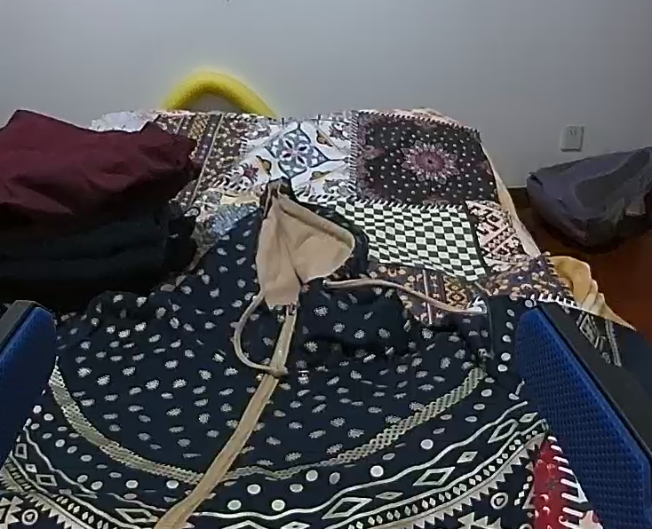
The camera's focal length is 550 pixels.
Looking at the navy zip hoodie @ (265, 455) and the point at (489, 509), the one further back is the navy zip hoodie @ (265, 455).
In camera coordinates, the point at (500, 112) has a depth of 172.0 cm.
Looking through the camera, the point at (333, 418) is about 41.5 cm away.
Relative to the camera, the point at (543, 446) sits at a depth of 33.4 cm.
The point at (20, 96) lies at roughly 160.6 cm from the camera.
The point at (597, 427) lies at a distance from the navy zip hoodie @ (265, 455) of about 32.3 cm.
Of the point at (597, 427) and the point at (606, 46), the camera is farther from the point at (606, 46).
